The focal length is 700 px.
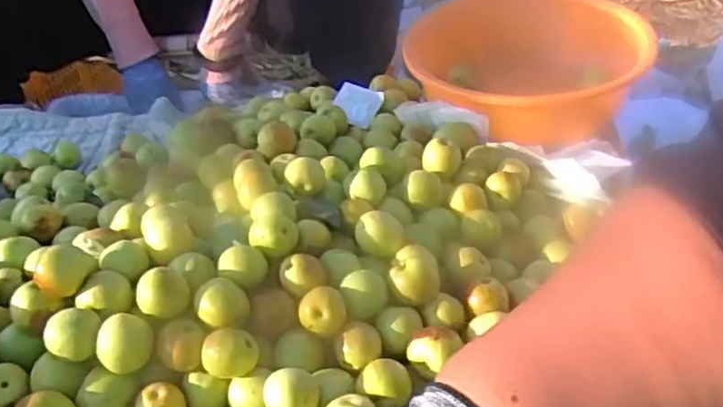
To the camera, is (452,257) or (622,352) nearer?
(622,352)

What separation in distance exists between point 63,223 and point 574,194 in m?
0.475

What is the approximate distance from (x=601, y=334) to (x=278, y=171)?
39.7 centimetres

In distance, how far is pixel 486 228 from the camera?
60.3 centimetres

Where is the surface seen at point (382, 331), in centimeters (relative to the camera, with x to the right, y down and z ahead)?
(1.5, 9.3, 51.3)

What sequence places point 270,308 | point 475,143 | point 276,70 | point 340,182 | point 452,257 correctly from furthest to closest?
point 276,70, point 475,143, point 340,182, point 452,257, point 270,308

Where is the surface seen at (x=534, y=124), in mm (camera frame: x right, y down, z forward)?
(175, -80, 702)

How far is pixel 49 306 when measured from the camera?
49.6 cm

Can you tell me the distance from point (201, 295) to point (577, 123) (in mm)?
416

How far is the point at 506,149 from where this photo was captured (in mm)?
678

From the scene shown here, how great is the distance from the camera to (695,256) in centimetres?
30.7

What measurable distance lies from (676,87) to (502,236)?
984mm

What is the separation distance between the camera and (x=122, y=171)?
757mm

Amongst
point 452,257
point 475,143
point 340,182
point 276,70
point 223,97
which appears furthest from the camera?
point 276,70

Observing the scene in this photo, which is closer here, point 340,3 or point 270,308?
point 270,308

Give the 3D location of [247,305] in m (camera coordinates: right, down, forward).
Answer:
(-0.080, 0.071, 0.497)

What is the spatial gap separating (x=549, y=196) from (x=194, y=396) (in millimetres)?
360

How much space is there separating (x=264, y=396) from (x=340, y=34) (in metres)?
0.722

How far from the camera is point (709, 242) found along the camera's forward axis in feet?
1.006

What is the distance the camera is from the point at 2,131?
3.198 ft

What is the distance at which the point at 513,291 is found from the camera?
550mm

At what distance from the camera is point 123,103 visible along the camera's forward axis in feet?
4.194
